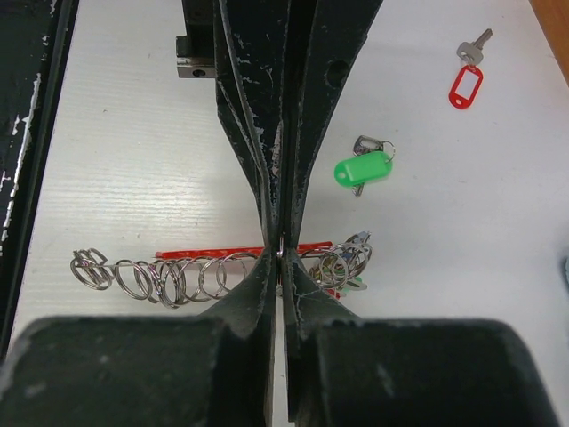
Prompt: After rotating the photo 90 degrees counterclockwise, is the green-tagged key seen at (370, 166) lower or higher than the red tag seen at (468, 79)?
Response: lower

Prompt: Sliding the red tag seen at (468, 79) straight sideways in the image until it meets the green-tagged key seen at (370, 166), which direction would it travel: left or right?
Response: left

